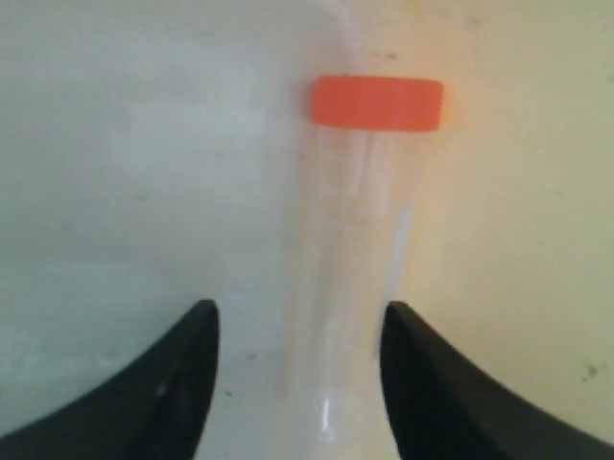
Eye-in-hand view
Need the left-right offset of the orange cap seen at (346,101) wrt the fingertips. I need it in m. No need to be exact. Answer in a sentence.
The off-center distance of the orange cap seen at (346,101) from the gripper centerline is 0.01 m to the right.
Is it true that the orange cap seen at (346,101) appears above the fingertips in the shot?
Yes.
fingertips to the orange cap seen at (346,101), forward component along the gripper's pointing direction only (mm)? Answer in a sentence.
The forward offset of the orange cap seen at (346,101) from the gripper's fingertips along the gripper's pointing direction is 15 mm.
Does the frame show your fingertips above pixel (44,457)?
Yes.
